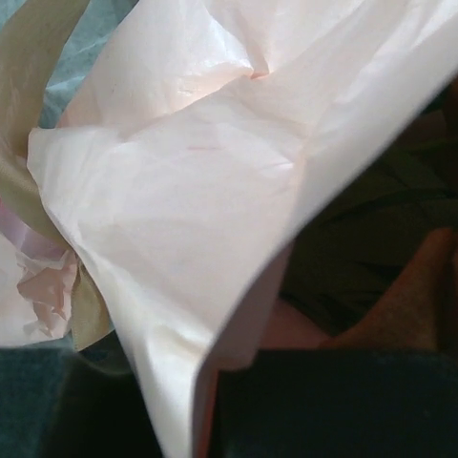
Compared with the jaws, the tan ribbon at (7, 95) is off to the left.
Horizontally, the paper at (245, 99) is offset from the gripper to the right.
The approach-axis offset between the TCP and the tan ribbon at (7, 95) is 0.006 metres.
